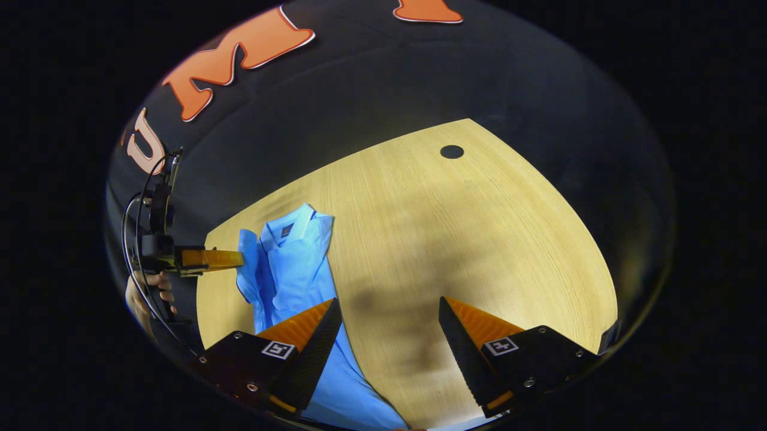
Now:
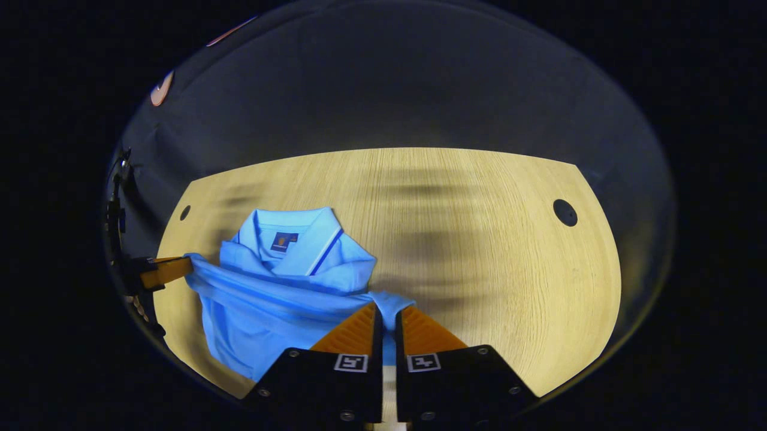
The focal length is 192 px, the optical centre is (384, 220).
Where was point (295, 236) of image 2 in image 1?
[292, 225]
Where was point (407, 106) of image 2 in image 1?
[326, 135]
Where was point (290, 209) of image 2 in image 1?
[287, 213]
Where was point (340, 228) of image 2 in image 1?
[314, 210]
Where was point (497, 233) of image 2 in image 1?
[396, 181]
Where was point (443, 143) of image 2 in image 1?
[360, 146]
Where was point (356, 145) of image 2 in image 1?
[311, 167]
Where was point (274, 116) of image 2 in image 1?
[257, 165]
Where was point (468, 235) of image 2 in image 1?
[380, 187]
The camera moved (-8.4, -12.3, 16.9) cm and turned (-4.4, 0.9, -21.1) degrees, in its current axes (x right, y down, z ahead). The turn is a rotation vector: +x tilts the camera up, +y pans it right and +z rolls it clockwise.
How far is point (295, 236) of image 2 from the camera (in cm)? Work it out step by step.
Match in image 1: (292, 225)
Lens distortion: too large to triangulate
Estimated depth ≈ 23.3 cm
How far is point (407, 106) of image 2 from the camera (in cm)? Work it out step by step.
Match in image 1: (326, 135)
Lens distortion: too large to triangulate
Estimated depth ≈ 23.4 cm
